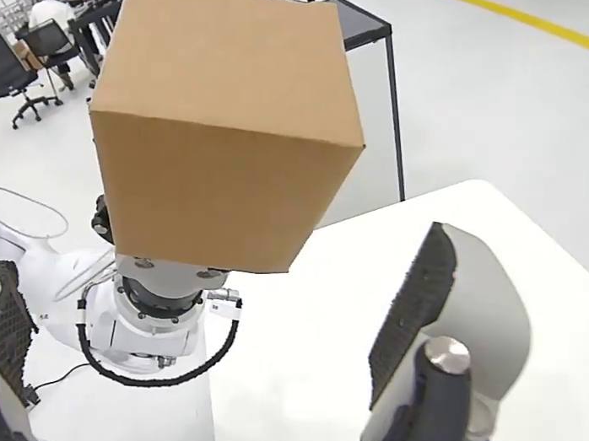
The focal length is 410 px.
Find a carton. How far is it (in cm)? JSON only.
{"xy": [220, 142], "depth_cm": 12.0}
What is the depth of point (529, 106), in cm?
196.7
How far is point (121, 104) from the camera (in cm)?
11.5
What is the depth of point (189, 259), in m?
0.17
